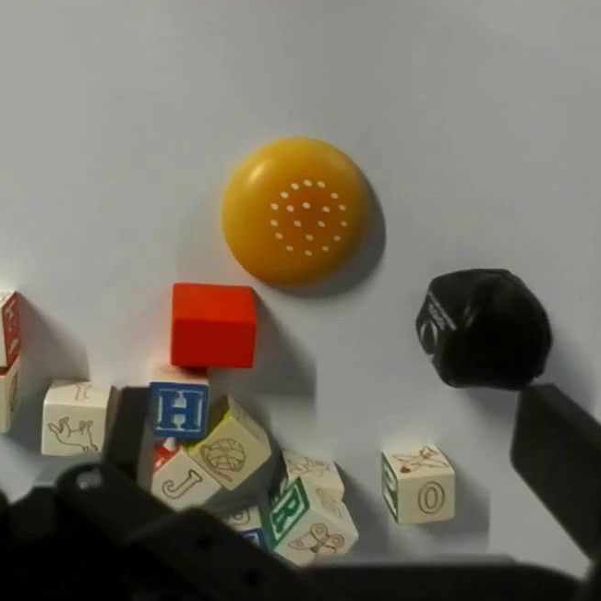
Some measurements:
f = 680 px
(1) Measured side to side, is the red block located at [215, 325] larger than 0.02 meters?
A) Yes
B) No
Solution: A) Yes
